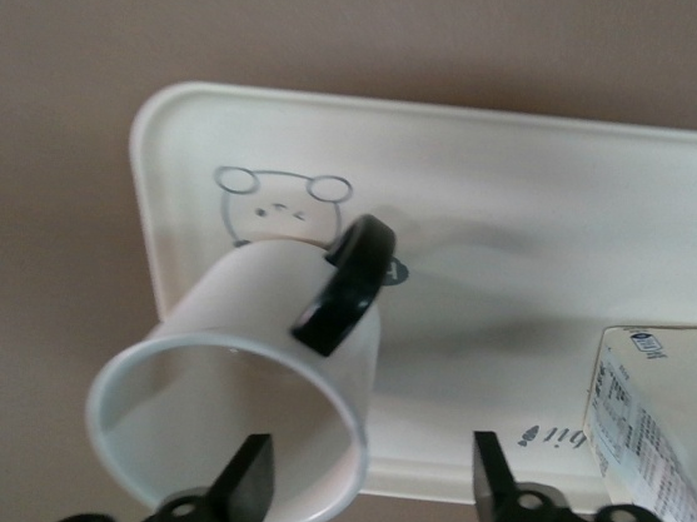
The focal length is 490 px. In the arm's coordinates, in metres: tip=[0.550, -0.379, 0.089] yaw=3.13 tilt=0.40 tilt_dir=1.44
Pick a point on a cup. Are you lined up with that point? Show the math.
Cup: pixel (232, 368)
Going straight down, the gripper lands at: (374, 448)
Offset right in the image ~ -0.079 m
Offset up in the image ~ -0.023 m, ignoring height (the point only appears above the landing spot because of the viewpoint)
Image right, in the arm's axes = (cos(yaw), sin(yaw)) = (cos(3.13), sin(3.13)) = (-1.000, 0.012)
Image up, in the arm's axes = (-sin(yaw), cos(yaw)) = (-0.012, -1.000)
Move = offset right * image right + offset up * image up = -0.079 * (-1.000, 0.012) + (-0.023) * (-0.012, -1.000) = (0.079, 0.022) m
New position = tip + move = (0.550, -0.379) + (0.079, 0.022) = (0.629, -0.357) m
Distance to move = sqrt(0.079**2 + 0.022**2) = 0.082 m
Lined up (within 0.02 m)? 0.082 >= 0.02, so no
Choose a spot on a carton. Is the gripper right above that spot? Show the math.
Carton: pixel (693, 418)
Going straight down, the gripper lands at: (374, 448)
Offset right in the image ~ 0.118 m
Offset up in the image ~ -0.005 m, ignoring height (the point only appears above the landing spot because of the viewpoint)
Image right, in the arm's axes = (cos(yaw), sin(yaw)) = (cos(3.13), sin(3.13)) = (-1.000, 0.012)
Image up, in the arm's axes = (-sin(yaw), cos(yaw)) = (-0.012, -1.000)
Move = offset right * image right + offset up * image up = 0.118 * (-1.000, 0.012) + (-0.005) * (-0.012, -1.000) = (-0.118, 0.006) m
New position = tip + move = (0.550, -0.379) + (-0.118, 0.006) = (0.432, -0.373) m
Distance to move = sqrt((-0.118)**2 + 0.006**2) = 0.118 m
Lined up (within 0.02 m)? 0.118 >= 0.02, so no
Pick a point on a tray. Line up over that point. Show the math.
Tray: pixel (548, 230)
Going straight down, the gripper lands at: (374, 448)
Offset right in the image ~ 0.074 m
Offset up in the image ~ 0.043 m
Image right, in the arm's axes = (cos(yaw), sin(yaw)) = (cos(3.13), sin(3.13)) = (-1.000, 0.012)
Image up, in the arm's axes = (-sin(yaw), cos(yaw)) = (-0.012, -1.000)
Move = offset right * image right + offset up * image up = 0.074 * (-1.000, 0.012) + 0.043 * (-0.012, -1.000) = (-0.075, -0.042) m
New position = tip + move = (0.550, -0.379) + (-0.075, -0.042) = (0.475, -0.421) m
Distance to move = sqrt((-0.075)**2 + (-0.042)**2) = 0.086 m
Already lined up (within 0.02 m)? 0.086 >= 0.02, so no
